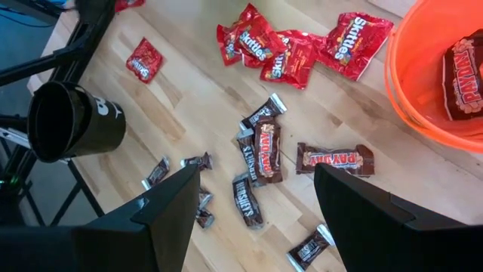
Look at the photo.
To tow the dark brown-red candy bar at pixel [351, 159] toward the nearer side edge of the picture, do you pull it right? Yes.
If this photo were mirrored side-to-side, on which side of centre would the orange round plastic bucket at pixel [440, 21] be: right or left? Left.
